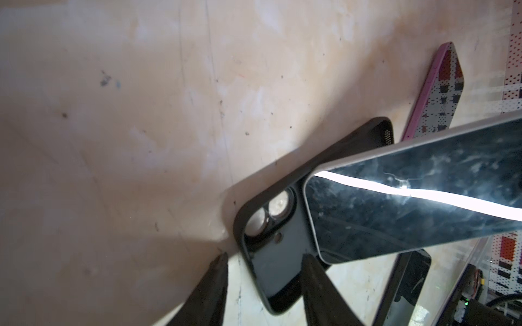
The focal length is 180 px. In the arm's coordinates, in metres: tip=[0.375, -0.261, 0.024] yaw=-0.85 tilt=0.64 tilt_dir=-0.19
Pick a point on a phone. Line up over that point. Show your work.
Phone: at (409, 203)
Where the gripper would land: (253, 256)
Gap right in the image ≈ 0.080 m
Gap up in the image ≈ 0.026 m
Image right, in the arm's axes = (cos(yaw), sin(yaw)) = (cos(-0.85), sin(-0.85)) = (0.660, -0.751)
Image up, in the arm's axes = (-sin(yaw), cos(yaw)) = (0.751, 0.660)
Move = gap right × image right + gap up × image up = 0.080 × (0.660, -0.751) + 0.026 × (0.751, 0.660) = (0.072, -0.043) m
Target = tip + move = (0.375, -0.261) + (0.072, -0.043) = (0.447, -0.304) m
Distance to move = √(0.072² + (-0.043)²) = 0.084 m
Already lined up (within 0.02 m)? 0.084 ≥ 0.02, so no
